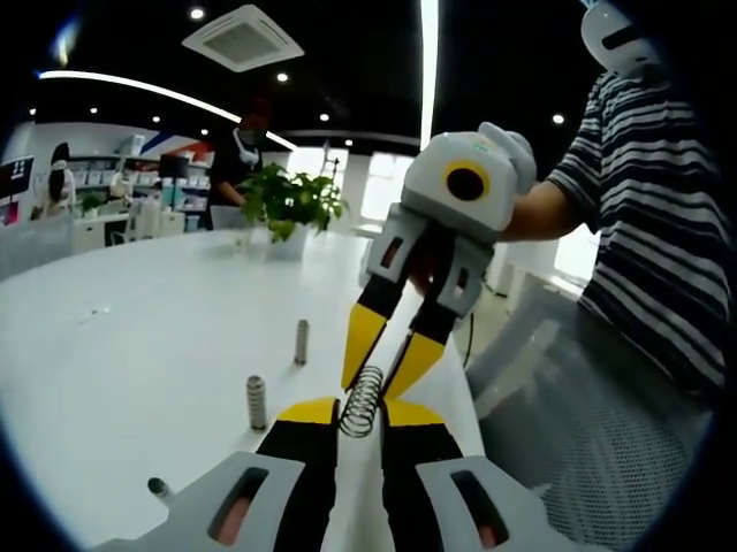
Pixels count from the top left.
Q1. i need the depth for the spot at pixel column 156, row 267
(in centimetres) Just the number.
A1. 49.0

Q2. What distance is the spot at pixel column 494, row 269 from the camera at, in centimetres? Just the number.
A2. 422.8

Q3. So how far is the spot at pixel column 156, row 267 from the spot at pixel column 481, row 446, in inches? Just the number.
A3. 30.9

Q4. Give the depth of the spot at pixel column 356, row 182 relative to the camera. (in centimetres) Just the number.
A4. 475.0

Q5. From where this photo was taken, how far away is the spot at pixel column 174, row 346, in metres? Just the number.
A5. 0.240

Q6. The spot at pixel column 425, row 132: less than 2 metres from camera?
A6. no

